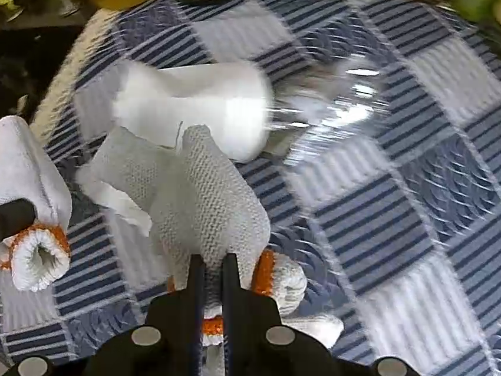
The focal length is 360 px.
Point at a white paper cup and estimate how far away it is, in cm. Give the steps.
Position in the image: (197, 107)
Opposite edges: (119, 85), (271, 118)
Apparent size = √((271 − 119)² + (118 − 85)²) = 156 px
True size ≈ 9.9 cm
Depth = focal length × true size ÷ apparent size = 360 × 9.9 ÷ 156 = 22.8 cm
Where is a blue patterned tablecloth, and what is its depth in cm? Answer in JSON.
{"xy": [478, 200], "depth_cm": 22.0}
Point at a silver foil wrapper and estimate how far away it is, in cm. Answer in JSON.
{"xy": [338, 105], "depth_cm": 22.0}
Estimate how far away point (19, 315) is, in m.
0.289
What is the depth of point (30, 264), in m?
0.182
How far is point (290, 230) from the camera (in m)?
0.255
